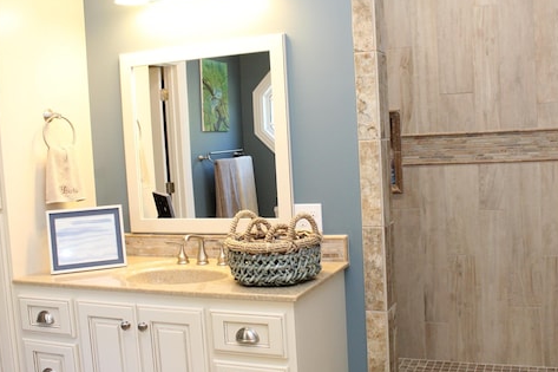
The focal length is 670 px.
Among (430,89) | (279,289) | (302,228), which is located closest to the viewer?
(279,289)

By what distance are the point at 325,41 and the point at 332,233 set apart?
28.8 inches

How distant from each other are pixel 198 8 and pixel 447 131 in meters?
1.62

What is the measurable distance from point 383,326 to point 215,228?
31.2 inches

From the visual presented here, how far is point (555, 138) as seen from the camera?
11.4 feet

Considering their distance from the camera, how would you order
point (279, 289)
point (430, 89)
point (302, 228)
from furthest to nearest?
point (430, 89), point (302, 228), point (279, 289)

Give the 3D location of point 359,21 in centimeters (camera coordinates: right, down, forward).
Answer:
(30, -61, 247)

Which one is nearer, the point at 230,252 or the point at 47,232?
the point at 230,252

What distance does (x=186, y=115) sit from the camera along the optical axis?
285 centimetres

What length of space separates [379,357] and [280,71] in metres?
1.16

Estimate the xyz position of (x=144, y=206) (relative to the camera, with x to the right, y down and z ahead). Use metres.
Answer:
(-0.59, 0.09, 2.95)

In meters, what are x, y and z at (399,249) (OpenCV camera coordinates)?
(0.69, 0.36, 3.82)

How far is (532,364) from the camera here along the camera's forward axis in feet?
11.8

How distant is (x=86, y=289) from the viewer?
8.23 feet

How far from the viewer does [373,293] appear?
100 inches

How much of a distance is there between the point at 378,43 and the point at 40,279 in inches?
62.0

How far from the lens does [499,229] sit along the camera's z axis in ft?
11.9

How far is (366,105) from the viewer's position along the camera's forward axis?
2.48 meters

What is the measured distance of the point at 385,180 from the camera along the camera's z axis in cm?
251

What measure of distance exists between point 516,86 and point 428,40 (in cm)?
53

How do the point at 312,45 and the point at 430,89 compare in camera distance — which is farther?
the point at 430,89

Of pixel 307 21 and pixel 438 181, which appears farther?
pixel 438 181

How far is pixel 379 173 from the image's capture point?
97.6 inches
